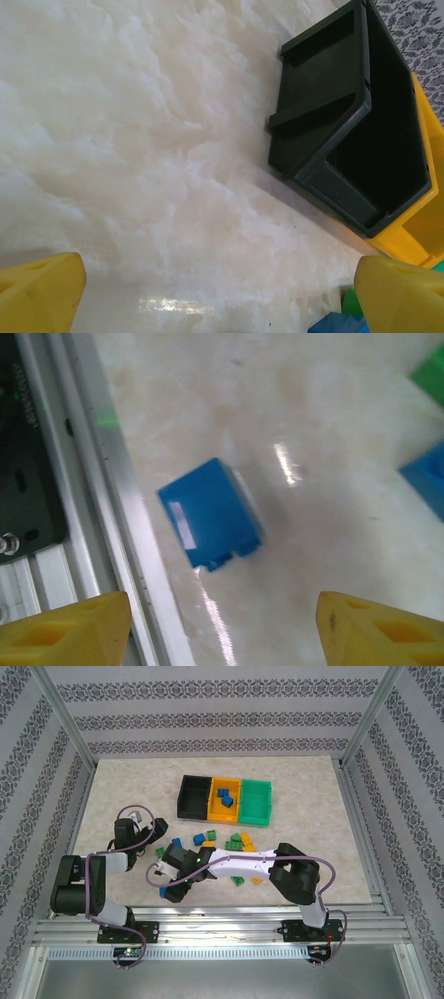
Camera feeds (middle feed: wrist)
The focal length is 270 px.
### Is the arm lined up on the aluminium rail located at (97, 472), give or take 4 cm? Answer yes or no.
No.

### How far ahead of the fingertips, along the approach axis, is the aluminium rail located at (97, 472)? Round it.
About 0.09 m.

